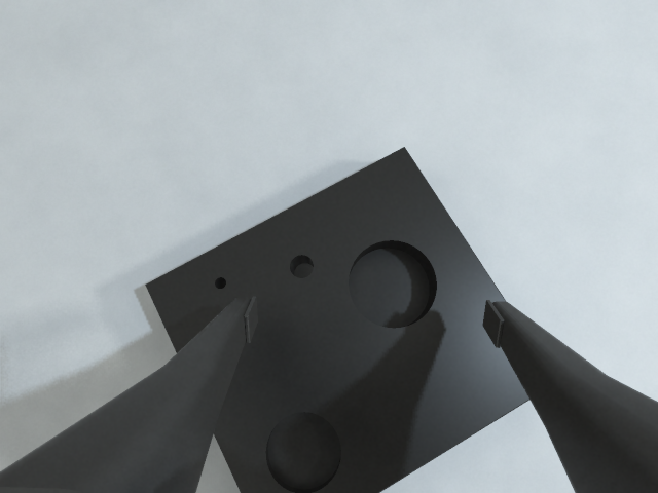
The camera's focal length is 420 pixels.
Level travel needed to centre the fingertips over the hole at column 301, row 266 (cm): 3
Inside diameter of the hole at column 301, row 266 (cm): 1
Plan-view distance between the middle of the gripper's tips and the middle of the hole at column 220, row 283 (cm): 6
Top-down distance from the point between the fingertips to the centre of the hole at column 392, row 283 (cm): 2
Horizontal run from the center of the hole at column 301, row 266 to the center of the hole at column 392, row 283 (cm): 4
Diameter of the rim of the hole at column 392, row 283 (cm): 4
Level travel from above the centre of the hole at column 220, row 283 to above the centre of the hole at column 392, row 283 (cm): 7
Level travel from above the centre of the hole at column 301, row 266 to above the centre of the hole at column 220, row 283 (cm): 4
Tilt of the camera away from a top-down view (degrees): 13
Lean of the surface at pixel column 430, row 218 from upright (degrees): 90
